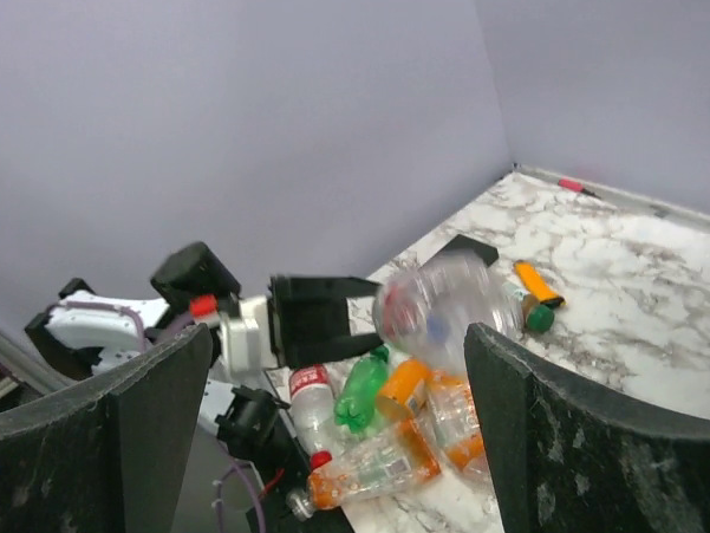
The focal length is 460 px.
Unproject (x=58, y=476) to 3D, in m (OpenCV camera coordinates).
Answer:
(-0.047, 0.033, 0.072)

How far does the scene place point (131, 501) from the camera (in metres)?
0.095

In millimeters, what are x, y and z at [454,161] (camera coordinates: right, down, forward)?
(222, -235, 1036)

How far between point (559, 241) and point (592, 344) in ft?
0.781

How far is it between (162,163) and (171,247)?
0.147m

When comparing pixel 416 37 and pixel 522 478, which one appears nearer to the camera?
pixel 522 478

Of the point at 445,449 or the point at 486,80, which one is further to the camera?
the point at 486,80

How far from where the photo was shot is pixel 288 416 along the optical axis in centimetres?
77.3

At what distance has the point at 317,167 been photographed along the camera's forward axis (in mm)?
884

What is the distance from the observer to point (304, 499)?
0.631 meters

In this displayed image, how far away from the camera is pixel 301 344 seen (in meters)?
0.394

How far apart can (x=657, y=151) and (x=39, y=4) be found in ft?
3.129

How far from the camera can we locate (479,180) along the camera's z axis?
1093 millimetres

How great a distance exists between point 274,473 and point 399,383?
240 mm

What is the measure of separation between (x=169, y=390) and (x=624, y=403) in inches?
3.93

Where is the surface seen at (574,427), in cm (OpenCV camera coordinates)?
(3.5, 2.6, 7.4)

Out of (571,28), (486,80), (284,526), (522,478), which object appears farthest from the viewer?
(486,80)

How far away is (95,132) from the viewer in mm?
689

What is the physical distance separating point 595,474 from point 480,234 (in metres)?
0.913

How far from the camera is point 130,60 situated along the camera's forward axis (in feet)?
2.213

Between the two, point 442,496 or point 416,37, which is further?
point 416,37

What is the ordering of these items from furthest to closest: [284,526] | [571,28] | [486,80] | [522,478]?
1. [486,80]
2. [571,28]
3. [284,526]
4. [522,478]

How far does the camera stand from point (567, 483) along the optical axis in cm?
7.6
